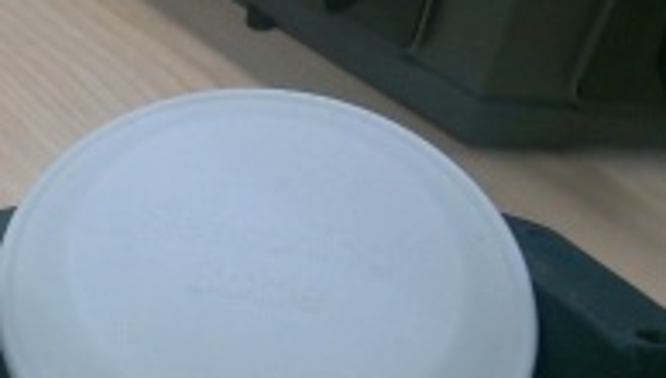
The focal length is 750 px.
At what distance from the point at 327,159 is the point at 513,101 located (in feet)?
0.858

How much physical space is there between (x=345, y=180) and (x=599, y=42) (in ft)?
0.854

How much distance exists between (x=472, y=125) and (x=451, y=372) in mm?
280

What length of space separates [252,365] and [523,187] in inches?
12.83

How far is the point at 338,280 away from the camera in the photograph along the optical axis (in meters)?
0.082

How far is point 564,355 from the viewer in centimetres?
8.5

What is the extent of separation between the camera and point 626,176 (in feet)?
1.333

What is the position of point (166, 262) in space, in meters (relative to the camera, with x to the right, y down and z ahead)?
(-0.018, 0.008, 0.080)

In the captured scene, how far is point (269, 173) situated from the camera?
9.0 cm

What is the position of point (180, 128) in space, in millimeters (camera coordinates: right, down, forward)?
(-19, -8, 93)

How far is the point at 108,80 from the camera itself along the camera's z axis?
0.405 m

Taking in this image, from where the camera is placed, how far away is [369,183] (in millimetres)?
92

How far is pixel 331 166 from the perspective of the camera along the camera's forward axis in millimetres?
93

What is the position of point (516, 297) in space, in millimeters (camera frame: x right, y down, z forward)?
(19, 12, 85)

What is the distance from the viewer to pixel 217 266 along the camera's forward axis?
0.081m

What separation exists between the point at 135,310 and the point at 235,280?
11mm

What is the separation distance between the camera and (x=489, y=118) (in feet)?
1.139

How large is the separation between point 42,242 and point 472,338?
0.154 ft
